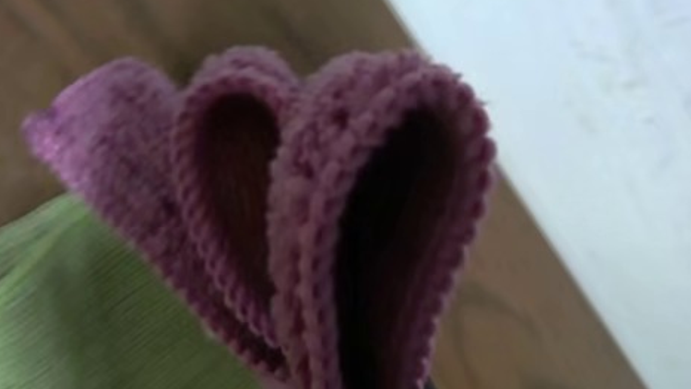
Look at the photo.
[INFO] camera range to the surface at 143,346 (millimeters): 153
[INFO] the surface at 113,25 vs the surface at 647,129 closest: surface at 113,25
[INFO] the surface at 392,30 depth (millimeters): 277
